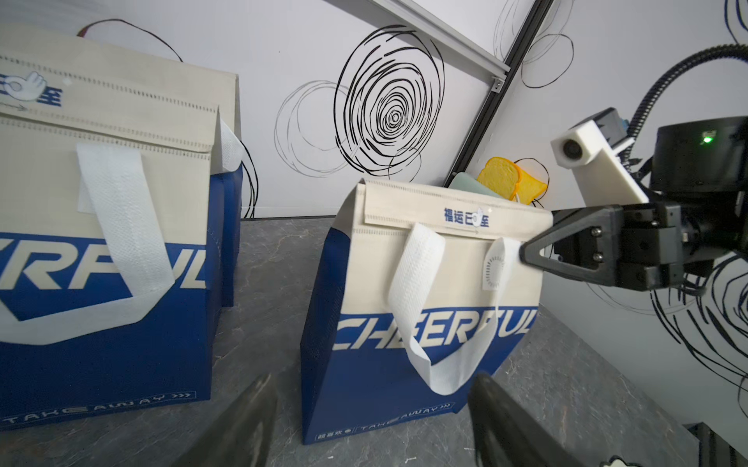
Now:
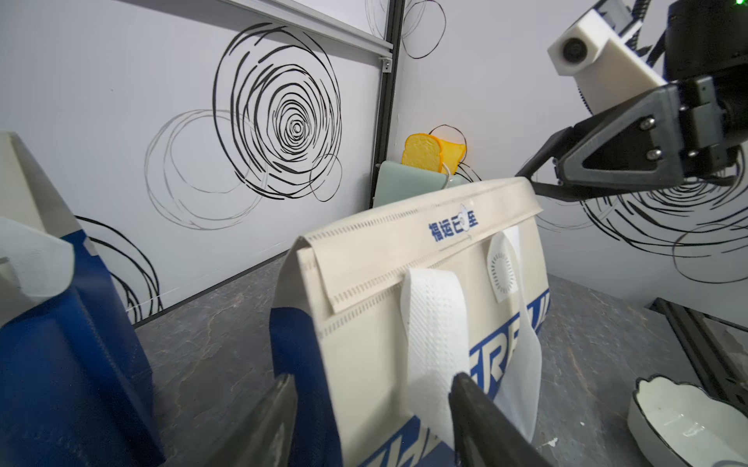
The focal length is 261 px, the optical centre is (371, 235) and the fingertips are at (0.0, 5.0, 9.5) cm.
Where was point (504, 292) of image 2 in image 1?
[491, 285]
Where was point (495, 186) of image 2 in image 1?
[517, 207]
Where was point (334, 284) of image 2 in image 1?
[370, 209]
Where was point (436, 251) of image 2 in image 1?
[443, 226]
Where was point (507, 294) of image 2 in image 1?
[492, 288]
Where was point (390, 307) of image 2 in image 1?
[398, 241]
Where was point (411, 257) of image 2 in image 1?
[423, 220]
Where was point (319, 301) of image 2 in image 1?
[359, 212]
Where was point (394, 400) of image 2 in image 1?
[380, 294]
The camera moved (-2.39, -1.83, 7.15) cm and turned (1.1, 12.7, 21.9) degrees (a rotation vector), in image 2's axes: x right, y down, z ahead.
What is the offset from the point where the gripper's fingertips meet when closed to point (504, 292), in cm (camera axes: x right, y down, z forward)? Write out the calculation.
Match in image 1: (491, 285)
Lens distortion: small
Corrected for the turn = (491, 285) rotated by (-1.1, -12.7, -21.9) degrees = (438, 252)
Disparity in x = 438 - 504 = -66 px
Pixels from centre = 438 - 371 = 67 px
Depth = (focal length × move right - pixels from centre × move ahead) / disparity = (261 × (-2.39) - 67 × 7.15) / (-66) = (-623.79 - 479.05) / (-66) = -1102.84 / (-66) = 16.7 cm
Right of the camera ≈ 8.5 cm
Down from the camera ≈ 3.4 cm
From the fingertips = (right, down, depth) - fingertips = (8.5, 3.4, 16.7) - (0.0, 5.0, 9.5) = (8.5, -1.6, 7.2) cm
Between the fingers? no
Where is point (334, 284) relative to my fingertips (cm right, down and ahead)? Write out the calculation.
Match in image 1: (370, 209)
Lens distortion: small, but non-square pixels can throw off triangulation
Estimated depth ≈ 9.6 cm
Right of the camera = (x - centre x) × depth / focal length = (334 - 371) × 9.6 / 261 = -1.4 cm
Down from the camera = (y - centre y) × depth / focal length = (284 - 235) × 9.6 / 261 = 1.8 cm
From the fingertips = (right, down, depth) - fingertips = (-1.4, 1.8, 9.6) - (0.0, 5.0, 9.5) = (-1.4, -3.2, 0.1) cm
Between the fingers? no
